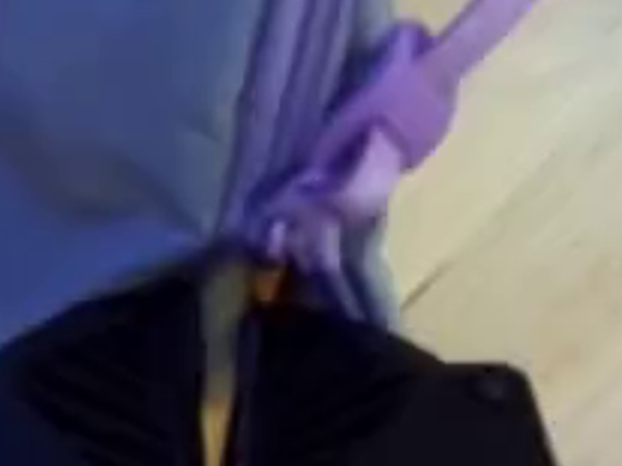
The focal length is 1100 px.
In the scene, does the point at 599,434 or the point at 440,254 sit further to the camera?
the point at 599,434

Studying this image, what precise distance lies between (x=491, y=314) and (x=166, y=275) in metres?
0.179

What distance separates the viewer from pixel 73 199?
19.1 centimetres

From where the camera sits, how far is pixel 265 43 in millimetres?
173

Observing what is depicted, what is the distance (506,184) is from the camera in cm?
32.0

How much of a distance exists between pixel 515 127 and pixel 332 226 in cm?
14.2

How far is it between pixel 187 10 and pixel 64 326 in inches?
2.14

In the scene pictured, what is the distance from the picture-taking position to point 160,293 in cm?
18.1

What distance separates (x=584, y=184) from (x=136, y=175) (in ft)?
0.608

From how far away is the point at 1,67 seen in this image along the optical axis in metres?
0.198

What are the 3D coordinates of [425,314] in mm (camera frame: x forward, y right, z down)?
(332, 33, 24)

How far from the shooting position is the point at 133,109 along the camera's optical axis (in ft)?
0.597

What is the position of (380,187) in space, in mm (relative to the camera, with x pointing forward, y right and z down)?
(181, 11, -7)

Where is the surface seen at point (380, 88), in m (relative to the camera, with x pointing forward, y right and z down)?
(0.178, 0.011, -0.023)

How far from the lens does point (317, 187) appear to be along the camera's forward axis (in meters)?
0.179

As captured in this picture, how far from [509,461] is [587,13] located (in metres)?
0.183

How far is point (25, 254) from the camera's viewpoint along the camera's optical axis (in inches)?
7.78

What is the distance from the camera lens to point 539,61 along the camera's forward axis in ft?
0.993
